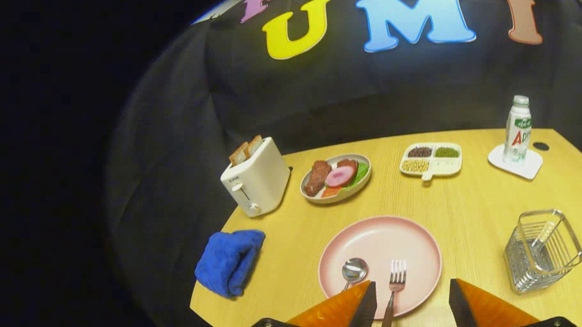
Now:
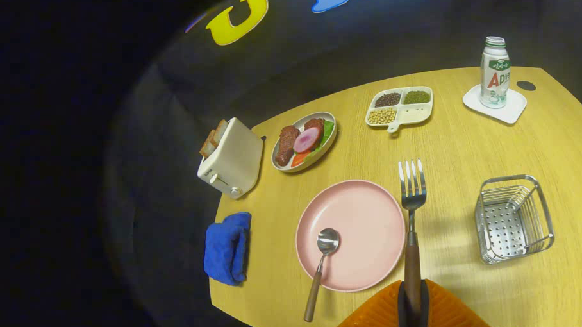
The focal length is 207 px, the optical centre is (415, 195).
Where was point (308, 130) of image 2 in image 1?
[342, 168]
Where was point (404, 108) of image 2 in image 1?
[435, 161]
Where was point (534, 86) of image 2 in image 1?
[548, 147]
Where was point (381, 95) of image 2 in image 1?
[413, 148]
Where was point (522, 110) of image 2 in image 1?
[539, 167]
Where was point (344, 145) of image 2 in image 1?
[376, 188]
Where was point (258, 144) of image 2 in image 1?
[286, 172]
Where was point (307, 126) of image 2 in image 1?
[340, 164]
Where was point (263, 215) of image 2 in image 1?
[279, 238]
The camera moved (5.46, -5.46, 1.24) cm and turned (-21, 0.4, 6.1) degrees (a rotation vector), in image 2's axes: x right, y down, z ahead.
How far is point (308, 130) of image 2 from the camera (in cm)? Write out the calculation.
Match in image 1: (342, 168)
Lens distortion: too large to triangulate
Estimated depth: about 42.0 cm
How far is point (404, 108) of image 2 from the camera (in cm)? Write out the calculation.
Match in image 1: (435, 161)
Lens distortion: too large to triangulate
Estimated depth: about 42.1 cm
